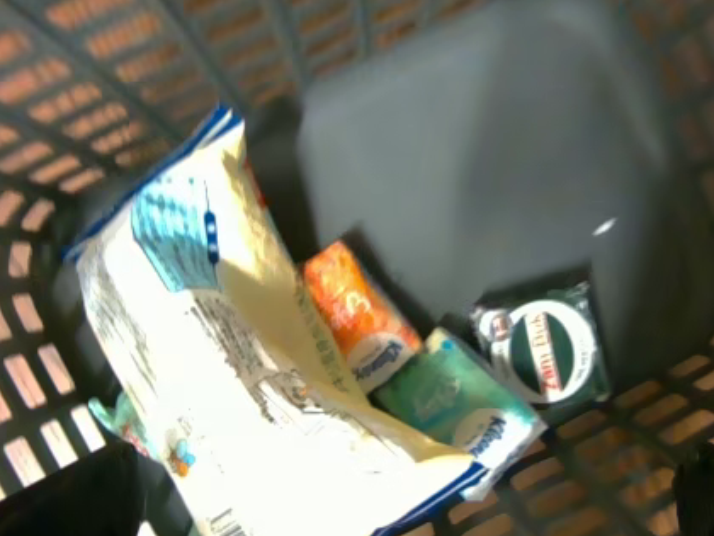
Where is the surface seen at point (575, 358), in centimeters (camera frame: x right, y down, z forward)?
(12.0, 4.9, 29.1)

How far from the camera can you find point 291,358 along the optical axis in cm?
25.4

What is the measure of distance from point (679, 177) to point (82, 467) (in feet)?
1.087

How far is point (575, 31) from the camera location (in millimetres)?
310

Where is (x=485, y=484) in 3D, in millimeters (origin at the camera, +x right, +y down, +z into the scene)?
(63, 105, 262)

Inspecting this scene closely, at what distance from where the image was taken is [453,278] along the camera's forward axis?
316 mm

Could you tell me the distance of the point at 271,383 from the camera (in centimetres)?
23.0

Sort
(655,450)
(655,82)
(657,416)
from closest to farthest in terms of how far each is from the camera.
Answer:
(655,450), (657,416), (655,82)

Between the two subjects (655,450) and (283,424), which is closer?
(283,424)

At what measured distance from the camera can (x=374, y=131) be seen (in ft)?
1.034

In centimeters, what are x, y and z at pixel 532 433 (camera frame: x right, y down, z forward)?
(8.5, 8.0, 25.8)

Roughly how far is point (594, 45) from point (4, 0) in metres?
0.283

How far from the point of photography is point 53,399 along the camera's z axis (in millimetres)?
285

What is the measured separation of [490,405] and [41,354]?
0.228 meters

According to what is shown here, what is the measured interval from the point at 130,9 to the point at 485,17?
0.193 m

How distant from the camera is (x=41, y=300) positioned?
308mm

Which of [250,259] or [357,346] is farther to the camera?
[357,346]

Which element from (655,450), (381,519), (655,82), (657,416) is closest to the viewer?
(381,519)

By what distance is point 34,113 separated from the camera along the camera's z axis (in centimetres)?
22.4

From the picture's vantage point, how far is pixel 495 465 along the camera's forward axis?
0.843ft

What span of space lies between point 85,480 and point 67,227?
0.262 meters

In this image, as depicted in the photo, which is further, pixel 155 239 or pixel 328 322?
pixel 328 322

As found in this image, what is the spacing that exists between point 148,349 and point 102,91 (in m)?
0.109
